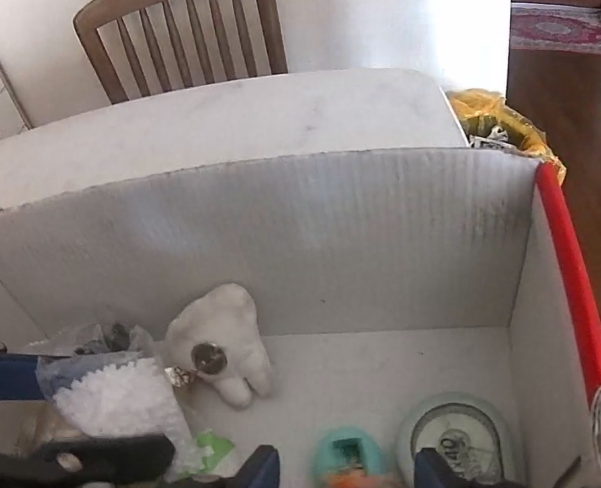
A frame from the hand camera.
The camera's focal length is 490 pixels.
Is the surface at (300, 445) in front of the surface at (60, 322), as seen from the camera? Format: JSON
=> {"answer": true}
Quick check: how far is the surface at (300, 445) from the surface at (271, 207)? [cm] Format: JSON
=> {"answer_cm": 10.9}
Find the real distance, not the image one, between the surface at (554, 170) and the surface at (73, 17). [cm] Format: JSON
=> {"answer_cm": 125.5}
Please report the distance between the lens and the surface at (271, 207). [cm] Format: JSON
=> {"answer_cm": 22.1}
